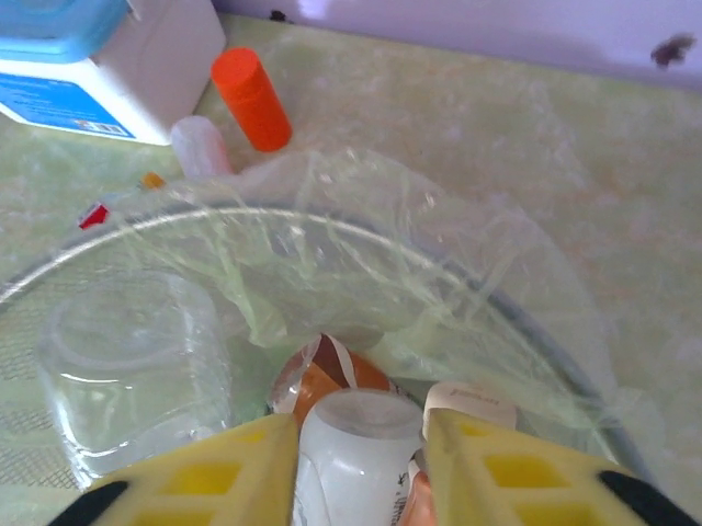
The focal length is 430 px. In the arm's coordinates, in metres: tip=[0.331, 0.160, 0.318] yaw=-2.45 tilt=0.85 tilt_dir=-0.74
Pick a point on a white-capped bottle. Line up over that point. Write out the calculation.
White-capped bottle: at (357, 444)
Spot straight below the gripper: (402, 438)
Gap right in the picture ≈ -0.020 m
Gap up in the picture ≈ -0.002 m
Picture right, in the arm's axes = (cos(yaw), sin(yaw)) = (cos(-2.45), sin(-2.45)) = (-0.770, -0.638)
Picture up, in the arm's axes = (-sin(yaw), cos(yaw)) = (0.638, -0.770)
Move = gap right × picture right + gap up × picture up = -0.020 × (-0.770, -0.638) + (-0.002) × (0.638, -0.770) = (0.014, 0.014) m
Target = tip + move = (0.331, 0.160) + (0.014, 0.014) = (0.345, 0.174) m
Length of the move = √(0.014² + 0.014²) = 0.01980 m
Lined up to begin with (within 0.02 m)? 0.01980 < 0.02, so yes
